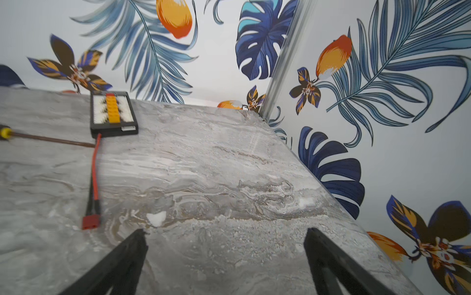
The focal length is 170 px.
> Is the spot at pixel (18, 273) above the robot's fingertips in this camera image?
no
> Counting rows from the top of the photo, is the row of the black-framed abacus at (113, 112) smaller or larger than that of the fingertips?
smaller
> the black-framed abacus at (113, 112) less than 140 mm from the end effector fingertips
no
